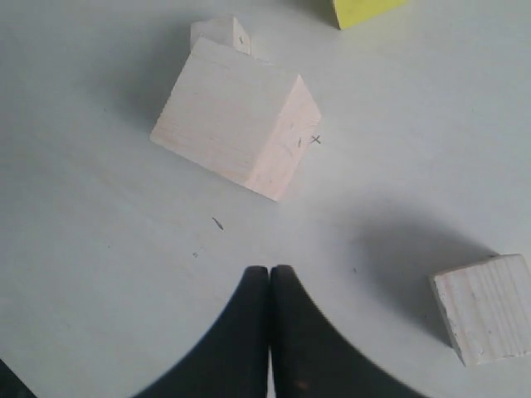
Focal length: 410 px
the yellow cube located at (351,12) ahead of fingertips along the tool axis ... 23.7 cm
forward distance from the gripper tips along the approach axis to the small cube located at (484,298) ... 8.9 cm
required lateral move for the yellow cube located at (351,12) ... right
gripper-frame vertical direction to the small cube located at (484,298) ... down
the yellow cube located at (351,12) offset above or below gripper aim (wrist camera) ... 8.6 cm up
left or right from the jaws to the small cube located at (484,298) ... right
